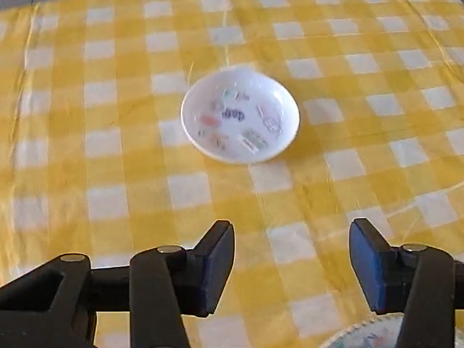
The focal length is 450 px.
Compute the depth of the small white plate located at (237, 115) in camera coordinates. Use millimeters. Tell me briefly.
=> The z-distance from the camera to the small white plate located at (237, 115) is 375 mm.
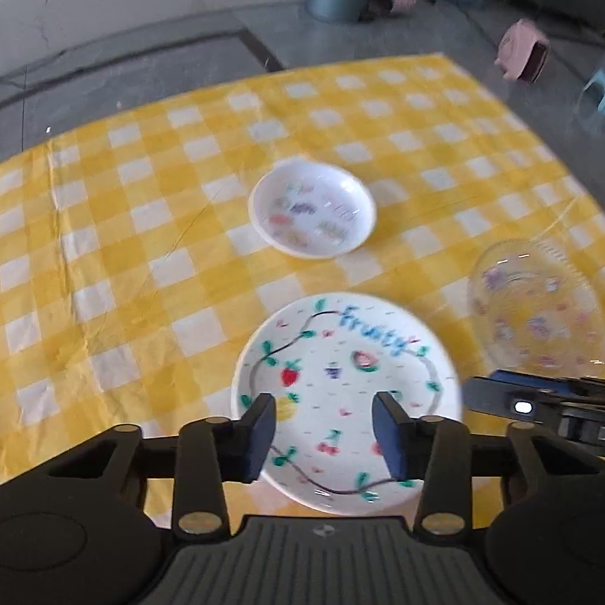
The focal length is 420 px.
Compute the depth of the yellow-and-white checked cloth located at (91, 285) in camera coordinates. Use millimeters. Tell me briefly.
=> The z-distance from the camera to the yellow-and-white checked cloth located at (91, 285) is 270 mm.
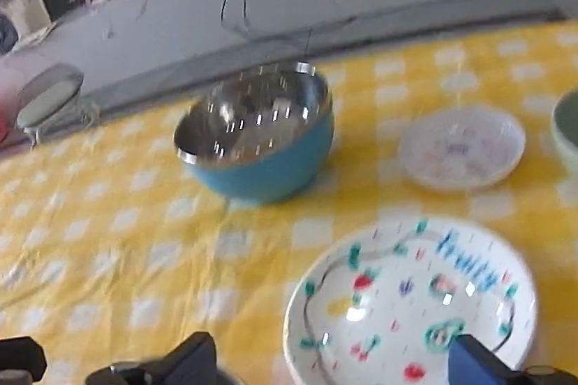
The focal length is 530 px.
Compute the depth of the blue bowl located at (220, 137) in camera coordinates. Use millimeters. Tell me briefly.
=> The z-distance from the camera to the blue bowl located at (220, 137) is 421 mm.
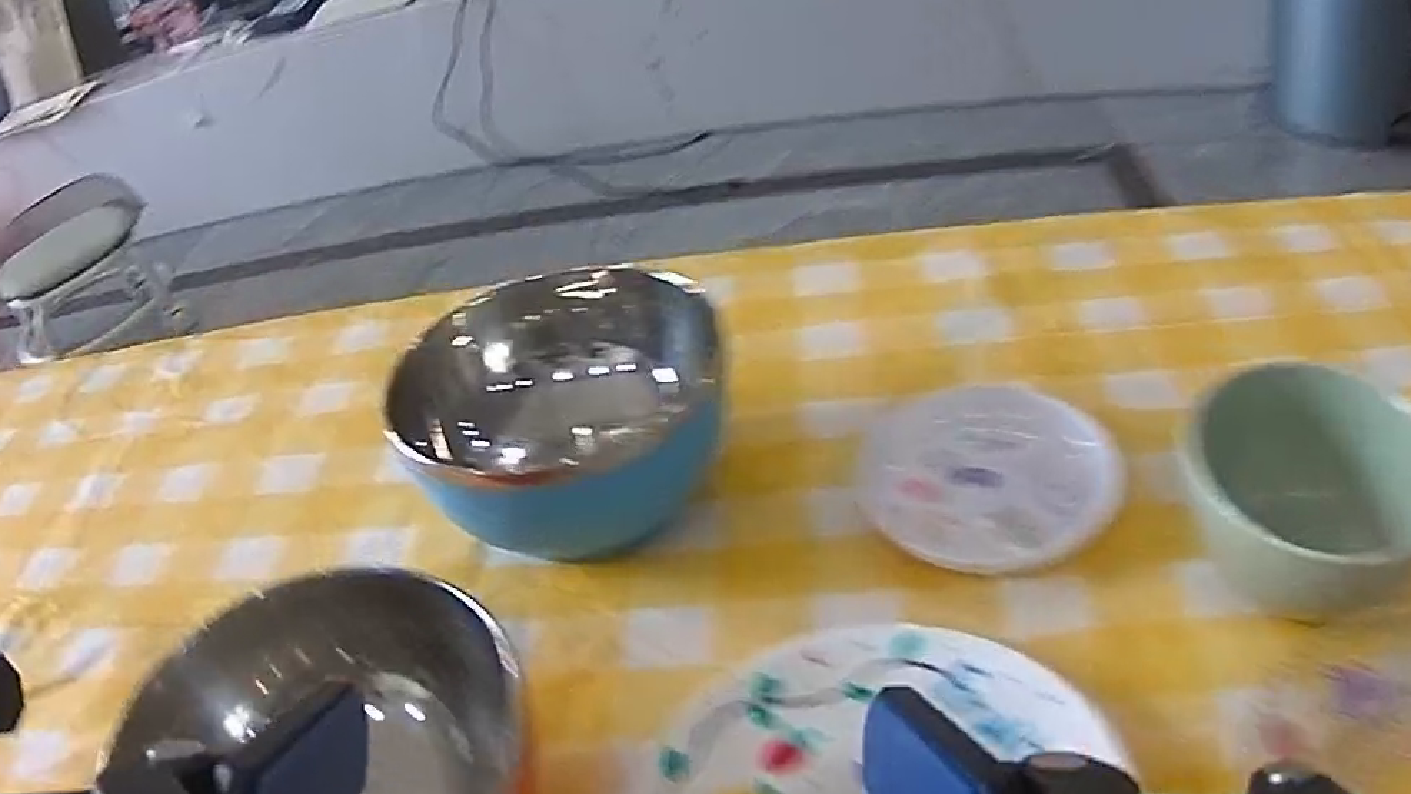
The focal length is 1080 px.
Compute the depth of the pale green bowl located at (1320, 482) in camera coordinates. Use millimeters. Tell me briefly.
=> The z-distance from the camera to the pale green bowl located at (1320, 482) is 318 mm.
